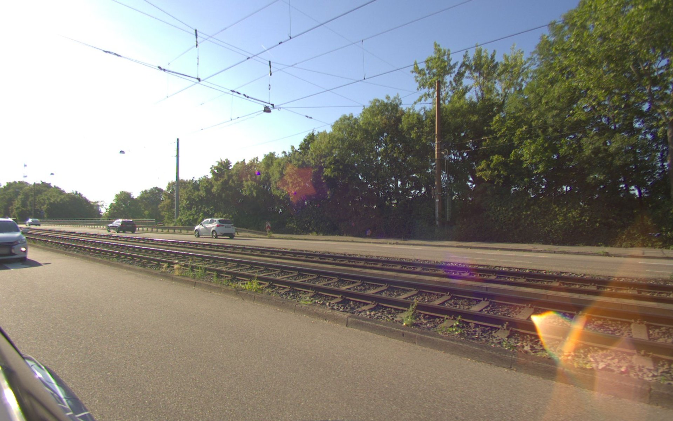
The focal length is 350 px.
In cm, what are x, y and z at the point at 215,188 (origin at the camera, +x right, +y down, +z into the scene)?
(-1319, -224, 3985)

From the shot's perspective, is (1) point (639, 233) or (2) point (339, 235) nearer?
(1) point (639, 233)

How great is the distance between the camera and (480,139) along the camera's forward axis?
26322 mm

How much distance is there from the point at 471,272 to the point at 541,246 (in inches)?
525

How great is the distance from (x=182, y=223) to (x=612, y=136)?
44409mm

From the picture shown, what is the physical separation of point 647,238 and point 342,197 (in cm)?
1998

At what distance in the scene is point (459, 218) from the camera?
82.8 feet

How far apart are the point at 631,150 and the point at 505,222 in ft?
24.3

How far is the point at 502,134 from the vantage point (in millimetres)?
23396

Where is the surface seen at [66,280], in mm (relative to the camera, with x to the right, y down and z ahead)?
(-6224, 1631, 8214)

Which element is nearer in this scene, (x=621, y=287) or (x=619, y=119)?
(x=621, y=287)

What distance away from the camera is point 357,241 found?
84.2 feet

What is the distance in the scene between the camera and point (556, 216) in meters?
21.1

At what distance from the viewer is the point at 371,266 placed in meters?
10.7

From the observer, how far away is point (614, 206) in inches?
796

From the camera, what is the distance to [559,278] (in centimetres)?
799

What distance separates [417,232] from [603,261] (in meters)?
13.6

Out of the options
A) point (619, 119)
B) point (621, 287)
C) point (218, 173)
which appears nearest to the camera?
point (621, 287)

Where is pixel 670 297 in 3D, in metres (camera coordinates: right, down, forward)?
(6.35, 1.61, 6.56)

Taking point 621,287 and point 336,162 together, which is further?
point 336,162

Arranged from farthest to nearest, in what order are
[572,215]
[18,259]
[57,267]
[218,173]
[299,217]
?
[218,173] > [299,217] > [572,215] > [18,259] > [57,267]

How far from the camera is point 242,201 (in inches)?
1604

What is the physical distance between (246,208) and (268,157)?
6776 mm
